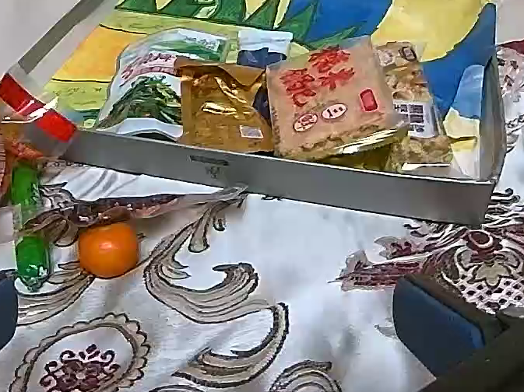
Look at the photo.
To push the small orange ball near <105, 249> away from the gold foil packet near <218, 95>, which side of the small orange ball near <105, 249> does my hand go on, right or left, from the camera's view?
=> right
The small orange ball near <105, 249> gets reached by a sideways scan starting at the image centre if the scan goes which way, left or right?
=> left
